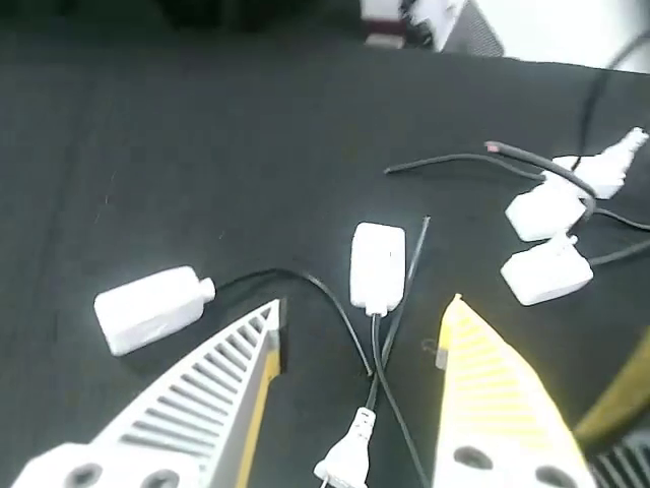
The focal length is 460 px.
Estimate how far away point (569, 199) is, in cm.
33.4
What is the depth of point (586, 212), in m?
0.330
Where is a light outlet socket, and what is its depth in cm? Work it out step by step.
Location: (378, 267)
Endpoints: (375, 314), (380, 224)
Apparent span = √((380 - 375)² + (314 - 224)²) = 90 px
Physical span ≈ 5.7 cm
Distance = focal length × physical span / apparent span = 460 × 5.7 / 90 = 29.1 cm
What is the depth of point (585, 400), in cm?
26.0
